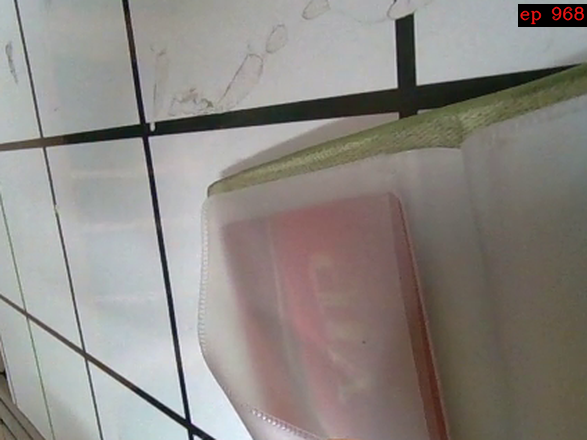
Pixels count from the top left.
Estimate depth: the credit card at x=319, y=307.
108 mm
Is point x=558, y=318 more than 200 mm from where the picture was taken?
no
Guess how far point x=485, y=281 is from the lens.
79 mm
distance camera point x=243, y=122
130 mm
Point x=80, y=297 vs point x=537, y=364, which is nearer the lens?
point x=537, y=364
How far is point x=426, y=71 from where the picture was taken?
90 mm
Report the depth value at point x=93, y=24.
183 mm
